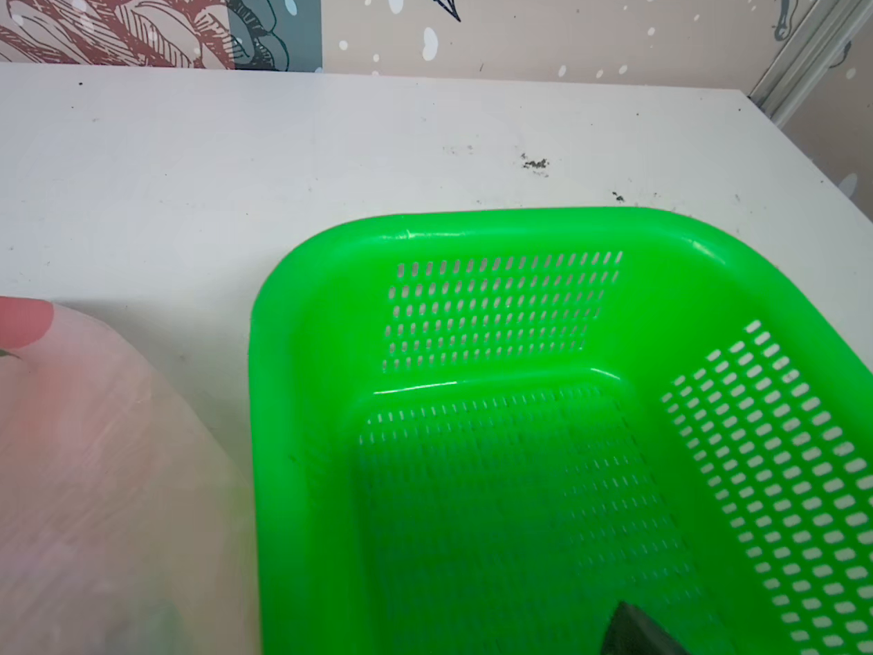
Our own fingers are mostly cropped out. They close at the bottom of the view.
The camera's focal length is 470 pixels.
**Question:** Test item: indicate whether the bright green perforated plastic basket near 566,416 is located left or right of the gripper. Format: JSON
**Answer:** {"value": "right"}

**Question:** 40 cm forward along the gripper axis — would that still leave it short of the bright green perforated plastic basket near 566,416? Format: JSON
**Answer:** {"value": false}

